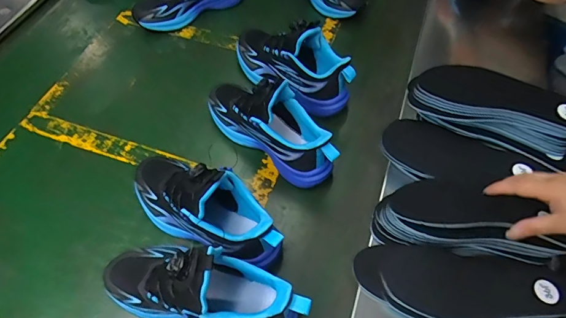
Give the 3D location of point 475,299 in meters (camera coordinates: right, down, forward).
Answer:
(0.226, 0.165, 0.452)

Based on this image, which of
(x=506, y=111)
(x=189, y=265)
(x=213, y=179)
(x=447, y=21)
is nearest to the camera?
(x=189, y=265)

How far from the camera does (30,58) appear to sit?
28.75 inches

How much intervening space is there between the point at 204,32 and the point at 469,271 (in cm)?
63.4

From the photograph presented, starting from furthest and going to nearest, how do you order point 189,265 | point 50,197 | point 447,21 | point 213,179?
1. point 447,21
2. point 50,197
3. point 213,179
4. point 189,265

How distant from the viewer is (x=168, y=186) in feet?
1.695

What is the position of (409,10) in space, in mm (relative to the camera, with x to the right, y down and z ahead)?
(263, -309, 797)

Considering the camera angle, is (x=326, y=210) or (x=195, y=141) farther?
(x=195, y=141)

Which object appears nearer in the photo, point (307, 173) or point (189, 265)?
point (189, 265)

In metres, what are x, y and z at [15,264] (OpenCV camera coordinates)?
(-0.363, 0.143, 0.521)

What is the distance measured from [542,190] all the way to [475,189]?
0.106m

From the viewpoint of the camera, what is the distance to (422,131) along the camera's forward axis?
591mm

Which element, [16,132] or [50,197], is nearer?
[50,197]

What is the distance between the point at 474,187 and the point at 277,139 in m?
0.272

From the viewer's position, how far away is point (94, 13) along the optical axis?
2.652ft

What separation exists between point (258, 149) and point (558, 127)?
41.7 centimetres

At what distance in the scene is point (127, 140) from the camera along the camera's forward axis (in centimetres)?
63.8

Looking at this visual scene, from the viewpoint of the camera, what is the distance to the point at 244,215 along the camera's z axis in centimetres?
54.2

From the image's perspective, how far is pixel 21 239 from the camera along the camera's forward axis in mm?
539

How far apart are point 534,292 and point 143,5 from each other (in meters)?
0.774

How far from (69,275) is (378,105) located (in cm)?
53.0

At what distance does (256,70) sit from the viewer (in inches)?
26.97

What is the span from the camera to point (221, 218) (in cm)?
54.6
